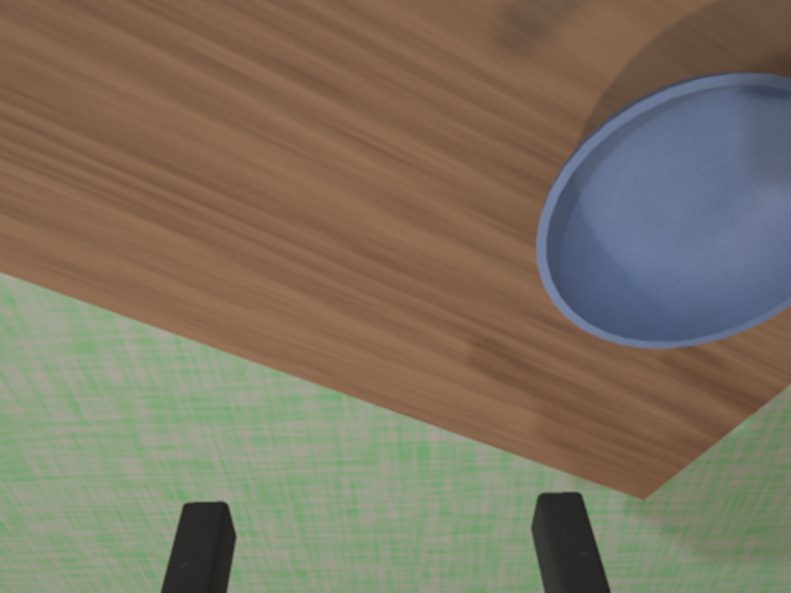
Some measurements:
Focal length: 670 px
Depth-wise, along the approach, the surface at (53, 85) lies in front of the fingers by 12.2cm.
To line up with the surface at (558, 11), the gripper must shift right.
The side-to-side move that centers the gripper on the bowl near (675, 215) is 10.0cm right.
Along where the gripper points, the separation between its tips and the bowl near (675, 215) is 11.2cm.
The side of the gripper that the surface at (53, 85) is on is the left.
The TCP must translate sideways to align with the surface at (17, 376), by 15.4cm left.
